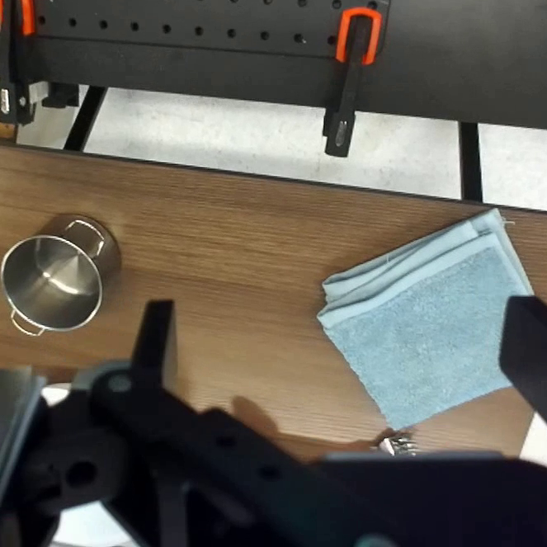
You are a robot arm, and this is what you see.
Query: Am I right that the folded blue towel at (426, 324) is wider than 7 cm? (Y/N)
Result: Y
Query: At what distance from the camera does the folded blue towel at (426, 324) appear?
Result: approximately 545 mm
